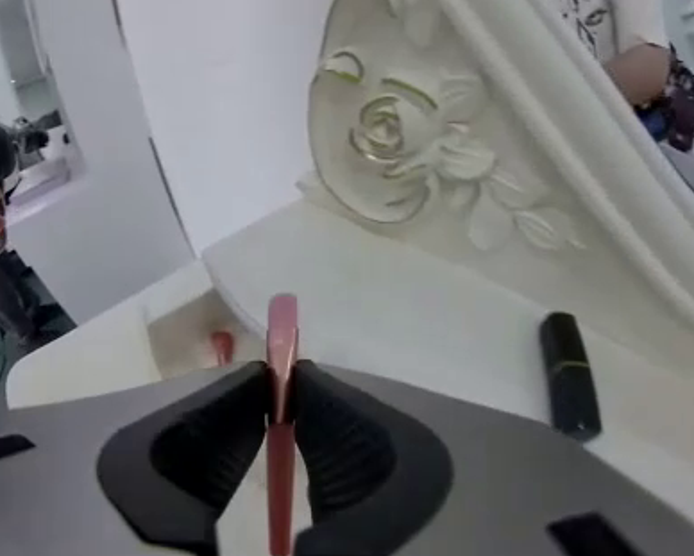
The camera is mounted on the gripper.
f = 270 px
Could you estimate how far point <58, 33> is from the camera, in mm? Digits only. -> 294
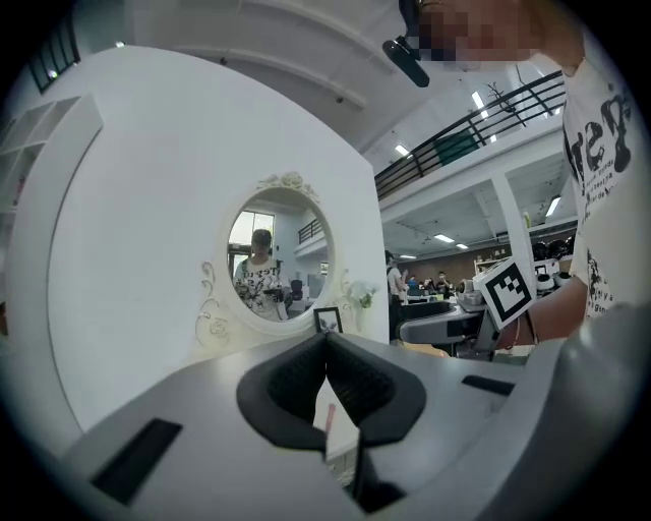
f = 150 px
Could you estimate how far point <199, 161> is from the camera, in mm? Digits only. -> 519
